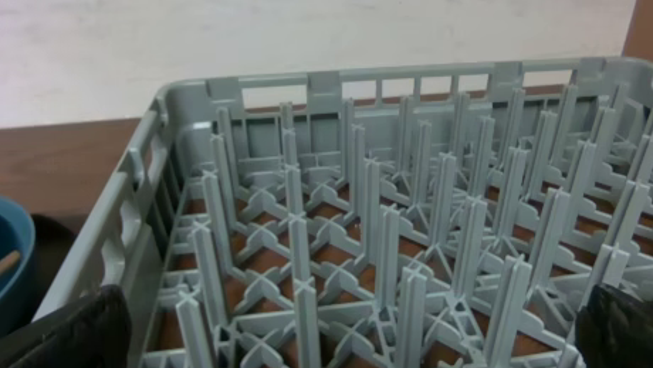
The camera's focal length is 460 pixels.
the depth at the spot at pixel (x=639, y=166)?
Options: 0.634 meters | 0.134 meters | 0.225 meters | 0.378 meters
0.378 meters
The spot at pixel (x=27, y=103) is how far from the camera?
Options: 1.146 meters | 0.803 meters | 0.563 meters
0.563 meters
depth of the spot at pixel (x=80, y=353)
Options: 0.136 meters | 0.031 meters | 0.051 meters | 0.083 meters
0.083 meters
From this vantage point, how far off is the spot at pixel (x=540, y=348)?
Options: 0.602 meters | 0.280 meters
0.280 meters
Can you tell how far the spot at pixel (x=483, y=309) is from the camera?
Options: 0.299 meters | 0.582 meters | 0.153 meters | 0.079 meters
0.299 meters
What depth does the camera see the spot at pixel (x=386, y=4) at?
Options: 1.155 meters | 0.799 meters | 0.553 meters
0.553 meters
